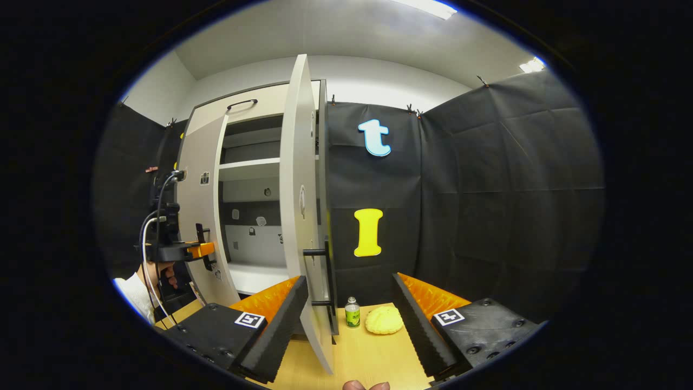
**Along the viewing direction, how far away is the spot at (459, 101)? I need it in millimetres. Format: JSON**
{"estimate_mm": 701}

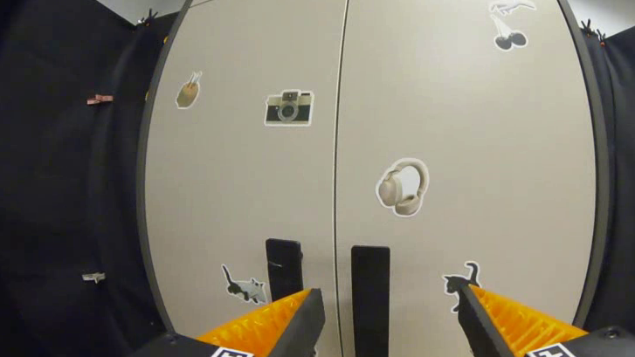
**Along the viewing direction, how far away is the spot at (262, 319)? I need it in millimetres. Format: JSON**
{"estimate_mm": 119}

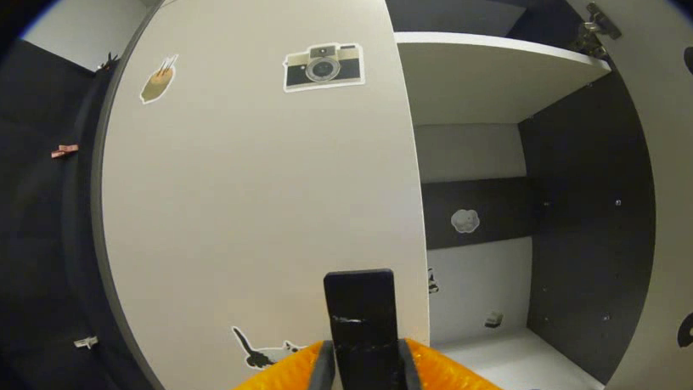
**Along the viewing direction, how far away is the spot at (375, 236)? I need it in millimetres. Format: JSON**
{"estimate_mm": 137}

